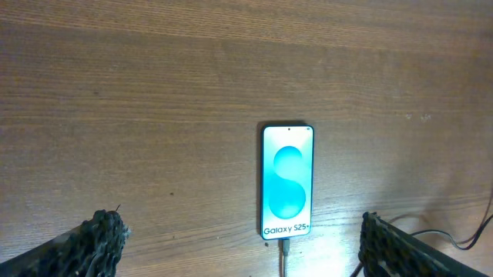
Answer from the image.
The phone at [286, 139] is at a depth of 33.6 cm.
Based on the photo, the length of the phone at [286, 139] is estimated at 15.6 cm.
